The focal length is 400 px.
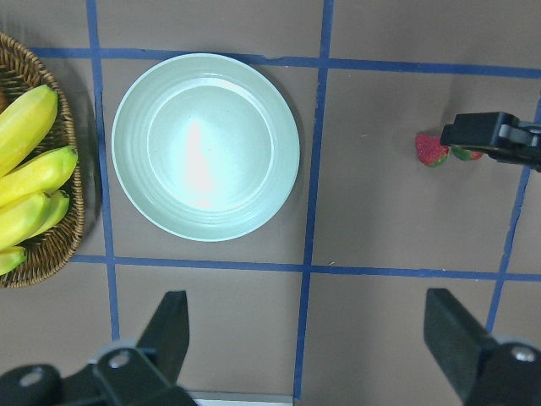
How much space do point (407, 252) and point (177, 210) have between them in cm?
27.5

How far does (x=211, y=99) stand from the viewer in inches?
16.42

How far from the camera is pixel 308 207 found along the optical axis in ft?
1.501

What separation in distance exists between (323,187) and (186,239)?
0.567 feet

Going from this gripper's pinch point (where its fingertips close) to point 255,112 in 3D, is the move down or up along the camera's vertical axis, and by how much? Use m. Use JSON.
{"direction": "up", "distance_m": 0.134}

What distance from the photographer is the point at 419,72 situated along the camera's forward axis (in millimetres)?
416

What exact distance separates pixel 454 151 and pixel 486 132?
0.123 meters

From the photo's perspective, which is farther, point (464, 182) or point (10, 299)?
point (10, 299)

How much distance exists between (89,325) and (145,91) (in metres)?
0.306

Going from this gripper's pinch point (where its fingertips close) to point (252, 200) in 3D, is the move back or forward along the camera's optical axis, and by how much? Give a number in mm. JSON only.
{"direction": "forward", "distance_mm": 285}

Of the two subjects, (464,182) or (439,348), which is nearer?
(439,348)

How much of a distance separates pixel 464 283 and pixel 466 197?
0.111 meters

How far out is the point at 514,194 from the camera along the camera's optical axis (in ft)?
1.488

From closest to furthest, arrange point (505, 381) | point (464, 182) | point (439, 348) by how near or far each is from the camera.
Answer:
point (505, 381) < point (439, 348) < point (464, 182)

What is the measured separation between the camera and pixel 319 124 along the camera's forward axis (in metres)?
0.431

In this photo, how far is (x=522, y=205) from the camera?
0.457m

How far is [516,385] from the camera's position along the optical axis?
85mm

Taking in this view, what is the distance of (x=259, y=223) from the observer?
17.23 inches

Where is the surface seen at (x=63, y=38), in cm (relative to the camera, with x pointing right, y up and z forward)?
(-22.1, 16.9, 40.8)

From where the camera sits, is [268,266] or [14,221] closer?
[14,221]

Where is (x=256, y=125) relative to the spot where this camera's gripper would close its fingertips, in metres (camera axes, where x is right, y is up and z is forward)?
(-0.034, 0.120, 0.266)

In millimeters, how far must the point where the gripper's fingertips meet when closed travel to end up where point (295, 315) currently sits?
355

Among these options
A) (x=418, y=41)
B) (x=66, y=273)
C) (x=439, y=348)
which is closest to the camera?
(x=439, y=348)

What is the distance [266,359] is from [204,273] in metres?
0.144

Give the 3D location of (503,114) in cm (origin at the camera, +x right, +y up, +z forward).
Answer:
(17.2, 6.6, 29.9)

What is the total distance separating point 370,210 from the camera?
45.9 cm

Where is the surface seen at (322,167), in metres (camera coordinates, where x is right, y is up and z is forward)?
(0.051, 0.038, 0.444)
